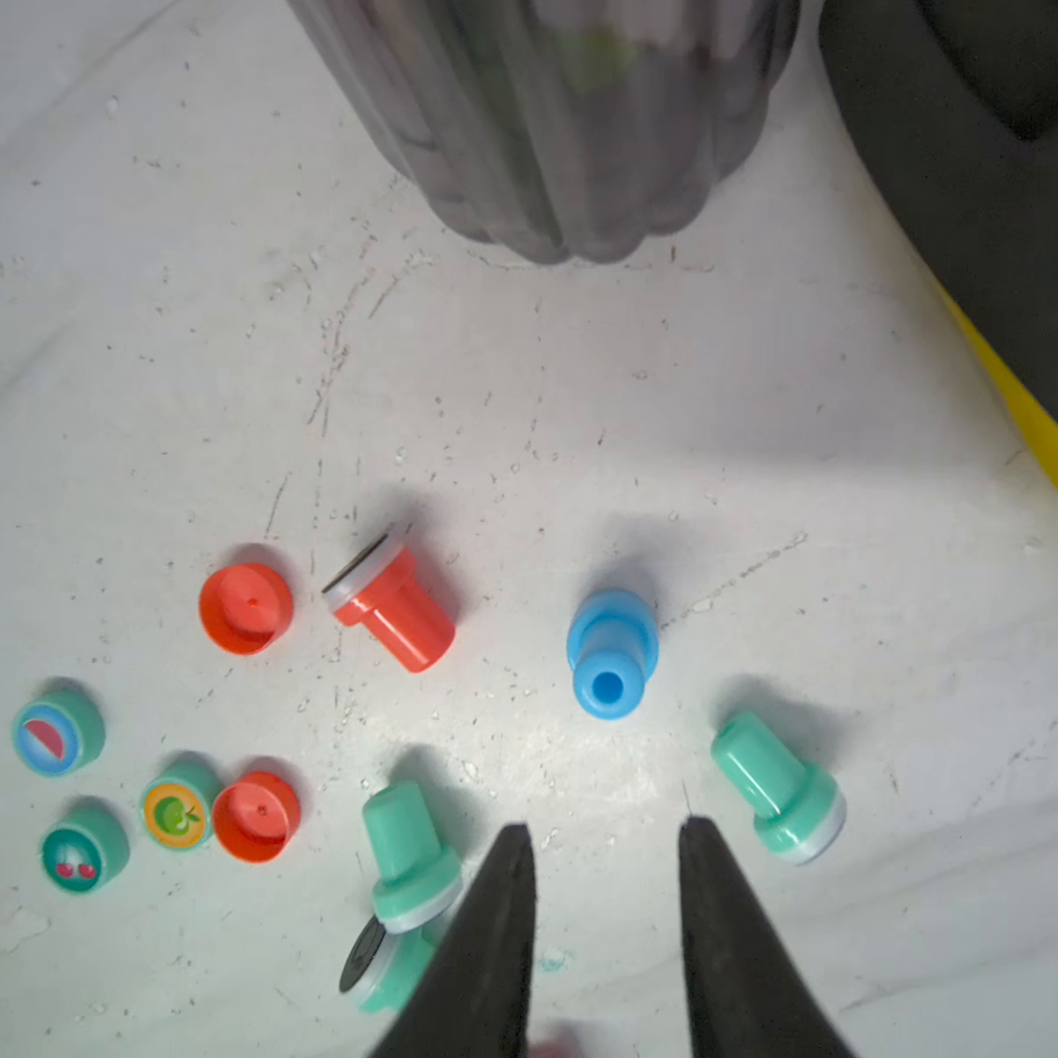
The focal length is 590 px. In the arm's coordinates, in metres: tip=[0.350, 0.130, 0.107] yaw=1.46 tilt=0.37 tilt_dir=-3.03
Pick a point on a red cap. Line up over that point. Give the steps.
Red cap: at (244, 597)
Going straight down, the gripper lands at: (623, 717)
Error right in the picture ≈ -0.123 m
Error up in the picture ≈ 0.017 m
Picture right, in the arm's axes = (cos(yaw), sin(yaw)) = (cos(1.46), sin(1.46)) = (0.111, 0.994)
Picture up, in the arm's axes = (-sin(yaw), cos(yaw)) = (-0.994, 0.111)
Move = error right × picture right + error up × picture up = -0.123 × (0.111, 0.994) + 0.017 × (-0.994, 0.111) = (-0.031, -0.120) m
New position = tip + move = (0.350, 0.130) + (-0.031, -0.120) = (0.319, 0.010) m
Distance to move = √((-0.031)² + (-0.120)²) = 0.124 m
Lined up before the move (within 0.02 m)? 0.124 ≥ 0.02, so no
